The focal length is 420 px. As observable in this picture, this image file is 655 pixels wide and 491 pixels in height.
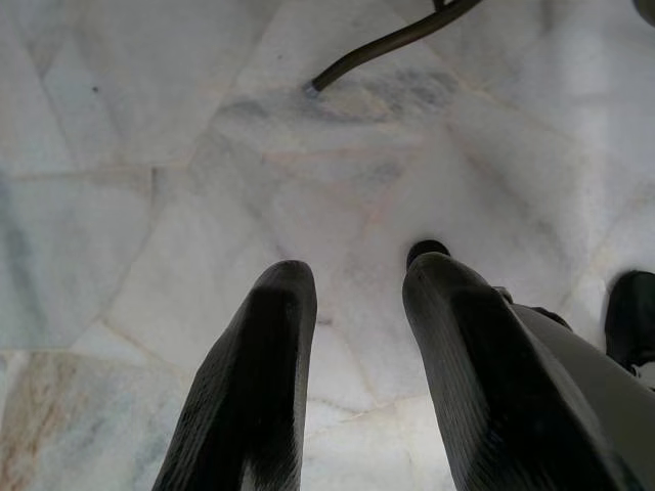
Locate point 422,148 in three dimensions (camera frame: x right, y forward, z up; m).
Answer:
(0.143, 0.655, 0.150)

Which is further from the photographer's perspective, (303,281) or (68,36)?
(68,36)

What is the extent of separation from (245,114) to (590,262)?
591 millimetres

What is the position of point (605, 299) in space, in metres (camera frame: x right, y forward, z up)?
(0.406, 0.613, -0.081)

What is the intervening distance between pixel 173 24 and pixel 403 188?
51.7cm

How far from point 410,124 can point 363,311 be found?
0.305 metres

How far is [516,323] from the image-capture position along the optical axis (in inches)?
2.96

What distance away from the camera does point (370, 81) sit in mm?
670

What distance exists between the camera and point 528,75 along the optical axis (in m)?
0.639

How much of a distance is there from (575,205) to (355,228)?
13.13 inches

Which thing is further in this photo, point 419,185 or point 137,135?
point 137,135

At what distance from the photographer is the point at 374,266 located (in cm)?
65.8

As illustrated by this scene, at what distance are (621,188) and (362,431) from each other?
538 mm

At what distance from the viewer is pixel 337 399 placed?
658mm

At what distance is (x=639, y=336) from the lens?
604 mm

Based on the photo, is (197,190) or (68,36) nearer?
(197,190)

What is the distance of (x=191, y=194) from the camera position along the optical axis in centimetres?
71.0

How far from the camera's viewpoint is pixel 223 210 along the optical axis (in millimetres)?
700

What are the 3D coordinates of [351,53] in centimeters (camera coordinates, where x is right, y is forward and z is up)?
(2.9, 58.6, 26.9)

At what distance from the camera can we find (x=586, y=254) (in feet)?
2.032

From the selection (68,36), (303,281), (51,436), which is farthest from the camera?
(68,36)

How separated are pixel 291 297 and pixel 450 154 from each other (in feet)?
2.049

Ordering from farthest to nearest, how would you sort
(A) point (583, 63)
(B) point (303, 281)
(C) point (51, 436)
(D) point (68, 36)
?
(D) point (68, 36) → (C) point (51, 436) → (A) point (583, 63) → (B) point (303, 281)
